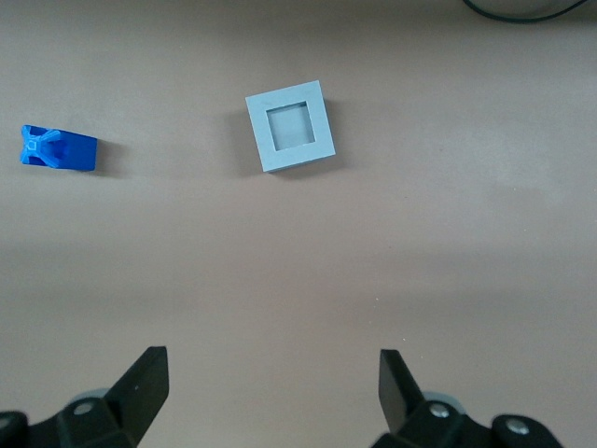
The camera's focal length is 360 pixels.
What depth would a depth sensor at the camera report for the spot at (569, 50)? 0.52m
How much is the distance from the spot at (548, 74) to the spot at (137, 255)? 0.65m
What distance separates the spot at (137, 255) from the camera? 0.52m
Can you tell how far the spot at (200, 91) is from the camera? 0.50m
I'm wondering how far the spot at (211, 38) is from the spot at (569, 50). 0.52m
how far between the spot at (14, 201) and the spot at (100, 217) 0.12m
Along the viewing direction, how far away is the spot at (100, 217)? 0.51m
